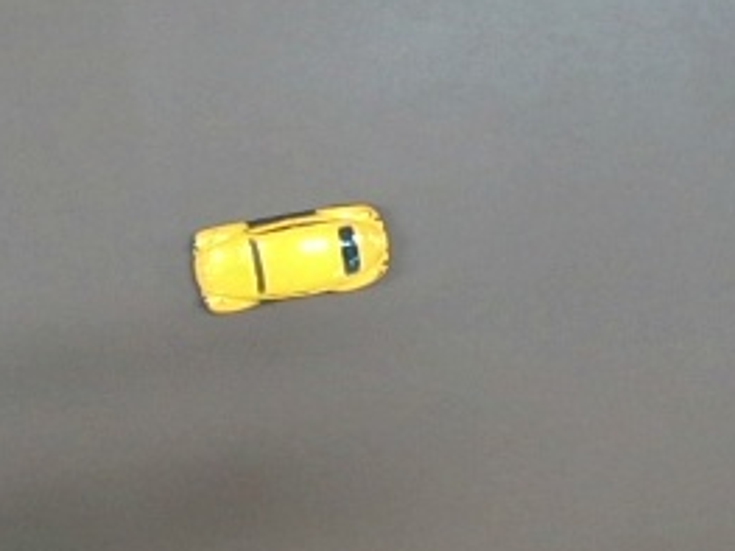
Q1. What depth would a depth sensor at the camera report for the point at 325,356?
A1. The photo places the point at 325,356 at a depth of 61.1 cm.

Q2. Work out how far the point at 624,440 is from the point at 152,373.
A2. The Euclidean distance from the point at 624,440 to the point at 152,373 measures 27.1 cm.

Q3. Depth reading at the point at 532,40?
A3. The point at 532,40 sits 58.8 cm from the camera.

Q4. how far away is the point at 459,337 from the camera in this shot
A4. The estimated depth of the point at 459,337 from the camera is 60.9 cm.

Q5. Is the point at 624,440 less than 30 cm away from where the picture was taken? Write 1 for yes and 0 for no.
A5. 0

